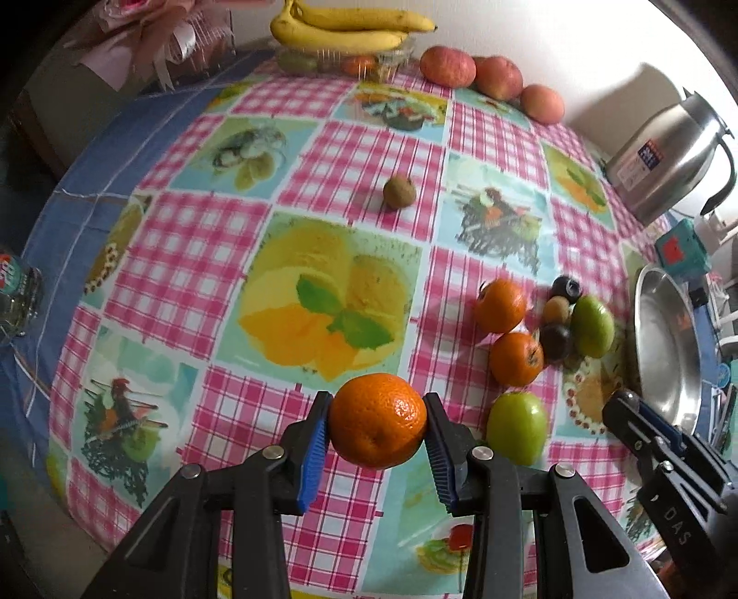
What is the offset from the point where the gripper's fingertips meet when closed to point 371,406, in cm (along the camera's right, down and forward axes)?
(0.0, -0.6, -3.4)

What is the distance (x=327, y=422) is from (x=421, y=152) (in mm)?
246

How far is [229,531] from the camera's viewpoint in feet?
0.40

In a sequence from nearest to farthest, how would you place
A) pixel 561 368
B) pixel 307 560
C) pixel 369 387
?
pixel 369 387
pixel 307 560
pixel 561 368

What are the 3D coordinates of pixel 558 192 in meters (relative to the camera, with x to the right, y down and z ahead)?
(0.209, -0.149, 0.245)

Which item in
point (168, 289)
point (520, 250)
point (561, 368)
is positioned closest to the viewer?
point (168, 289)

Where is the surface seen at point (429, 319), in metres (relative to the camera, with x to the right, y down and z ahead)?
(0.037, -0.003, 0.185)

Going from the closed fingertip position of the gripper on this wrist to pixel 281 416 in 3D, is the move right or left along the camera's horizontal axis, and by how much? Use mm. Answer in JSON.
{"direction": "left", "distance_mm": 54}

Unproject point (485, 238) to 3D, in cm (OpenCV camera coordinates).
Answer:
(9.1, -7.0, 21.0)

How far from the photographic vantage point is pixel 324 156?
0.707 ft

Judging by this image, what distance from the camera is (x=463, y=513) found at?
61 mm

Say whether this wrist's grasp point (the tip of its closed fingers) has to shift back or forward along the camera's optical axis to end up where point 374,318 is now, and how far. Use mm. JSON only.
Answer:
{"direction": "forward", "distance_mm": 49}

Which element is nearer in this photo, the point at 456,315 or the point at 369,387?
the point at 369,387

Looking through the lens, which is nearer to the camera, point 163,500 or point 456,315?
point 163,500

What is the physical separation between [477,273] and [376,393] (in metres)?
0.14

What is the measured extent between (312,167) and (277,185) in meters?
0.04

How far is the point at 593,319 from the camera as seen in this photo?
164 mm

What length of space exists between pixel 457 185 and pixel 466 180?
0.045 ft

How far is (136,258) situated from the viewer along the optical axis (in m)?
0.17

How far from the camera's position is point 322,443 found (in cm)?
9.1

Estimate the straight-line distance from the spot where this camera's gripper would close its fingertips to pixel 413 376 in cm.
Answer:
4.9

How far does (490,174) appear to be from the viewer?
0.768 ft

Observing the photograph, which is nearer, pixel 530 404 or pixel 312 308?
pixel 530 404

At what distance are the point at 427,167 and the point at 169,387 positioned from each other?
270 millimetres

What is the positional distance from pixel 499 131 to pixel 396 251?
236 millimetres

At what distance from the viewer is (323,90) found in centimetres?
24.6

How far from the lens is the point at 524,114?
30.0 cm
